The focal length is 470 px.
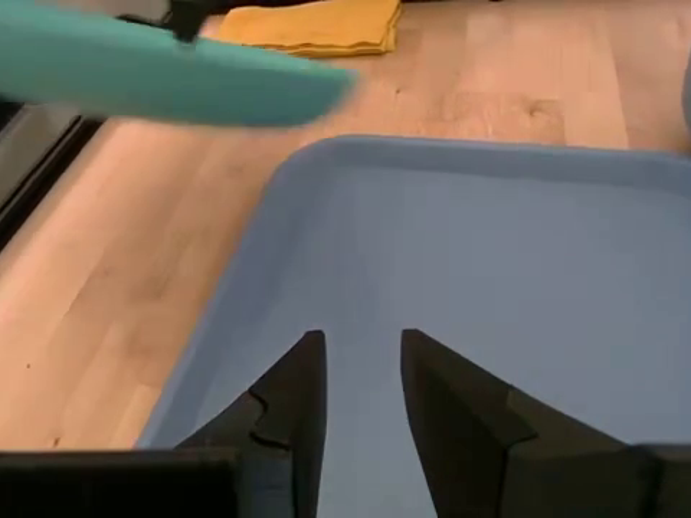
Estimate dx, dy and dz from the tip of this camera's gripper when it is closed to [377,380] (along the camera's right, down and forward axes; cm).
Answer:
(1.7, 5.7, 18.7)

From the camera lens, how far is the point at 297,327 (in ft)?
1.071

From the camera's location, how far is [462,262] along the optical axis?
1.122ft

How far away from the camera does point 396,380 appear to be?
11.61 inches

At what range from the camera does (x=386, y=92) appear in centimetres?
48.5

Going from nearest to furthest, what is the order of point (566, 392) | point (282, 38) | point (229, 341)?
1. point (566, 392)
2. point (229, 341)
3. point (282, 38)

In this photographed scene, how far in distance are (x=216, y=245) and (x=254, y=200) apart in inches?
2.17

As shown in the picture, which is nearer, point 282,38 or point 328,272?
point 328,272

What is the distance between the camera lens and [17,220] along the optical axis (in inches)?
17.01

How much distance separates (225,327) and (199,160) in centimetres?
20.3

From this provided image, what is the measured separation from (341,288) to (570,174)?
0.659 ft

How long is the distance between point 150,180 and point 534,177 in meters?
0.350

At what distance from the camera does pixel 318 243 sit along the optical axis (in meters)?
0.370

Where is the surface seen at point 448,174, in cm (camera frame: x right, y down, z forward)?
(8.5, -7.0, 39.7)

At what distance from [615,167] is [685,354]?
0.148 m

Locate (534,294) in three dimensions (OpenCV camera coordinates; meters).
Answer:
(0.126, 0.024, 0.320)

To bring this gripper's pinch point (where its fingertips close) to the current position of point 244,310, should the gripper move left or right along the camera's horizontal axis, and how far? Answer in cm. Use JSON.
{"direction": "left", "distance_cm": 7.8}

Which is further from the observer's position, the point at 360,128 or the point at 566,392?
the point at 360,128

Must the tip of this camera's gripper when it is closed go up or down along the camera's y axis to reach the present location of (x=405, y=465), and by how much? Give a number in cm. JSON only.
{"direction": "down", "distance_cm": 9.6}

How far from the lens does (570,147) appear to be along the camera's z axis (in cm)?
37.3

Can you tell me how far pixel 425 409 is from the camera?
8.7 centimetres

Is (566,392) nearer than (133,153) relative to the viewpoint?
Yes

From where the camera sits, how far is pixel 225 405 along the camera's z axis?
29.7 centimetres

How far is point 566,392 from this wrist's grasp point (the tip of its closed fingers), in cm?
21.7

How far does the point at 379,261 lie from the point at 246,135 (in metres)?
0.215

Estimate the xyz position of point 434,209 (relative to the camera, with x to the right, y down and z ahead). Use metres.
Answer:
(0.070, -0.039, 0.376)

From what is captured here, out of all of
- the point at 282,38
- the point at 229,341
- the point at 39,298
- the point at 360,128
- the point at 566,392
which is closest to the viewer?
the point at 566,392
